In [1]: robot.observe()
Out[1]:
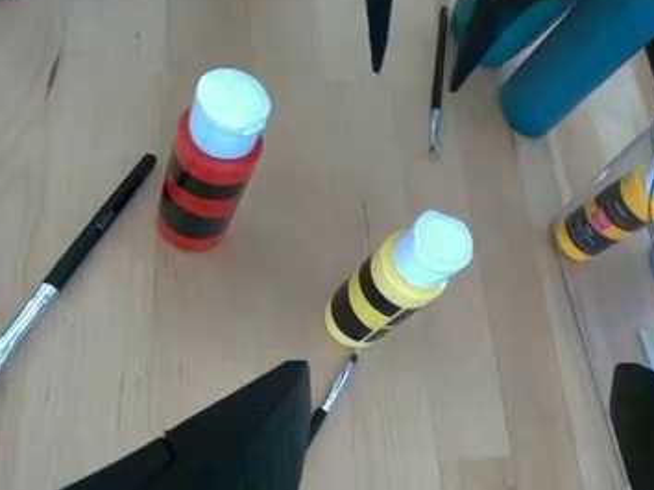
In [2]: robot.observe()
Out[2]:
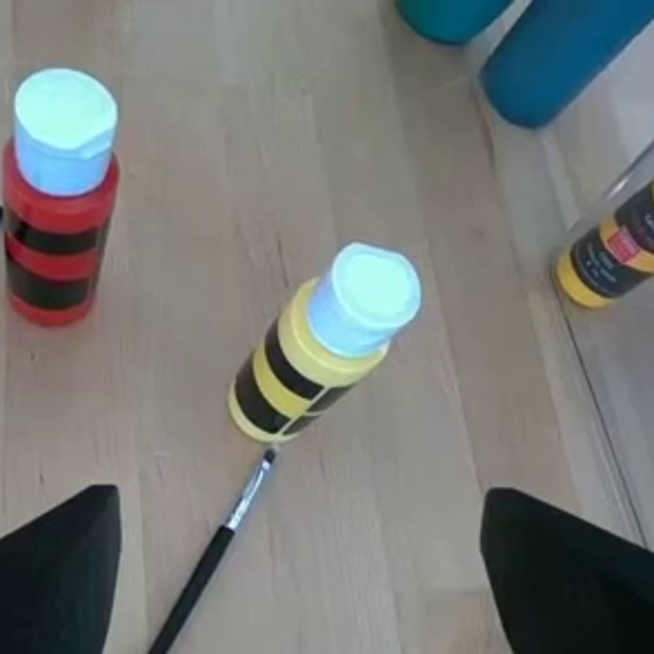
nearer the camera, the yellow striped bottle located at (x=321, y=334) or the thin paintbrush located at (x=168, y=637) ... yellow striped bottle
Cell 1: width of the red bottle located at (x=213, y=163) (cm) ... 3.3
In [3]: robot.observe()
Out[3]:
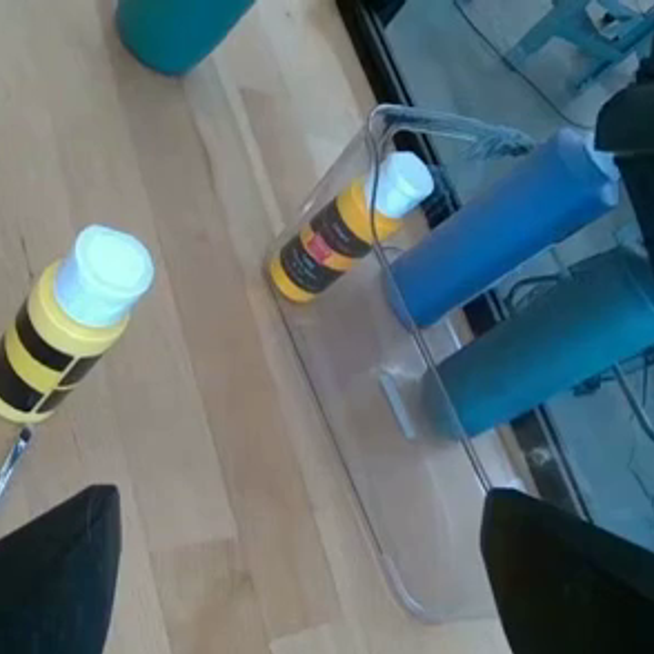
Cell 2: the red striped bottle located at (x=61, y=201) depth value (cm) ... 20.6
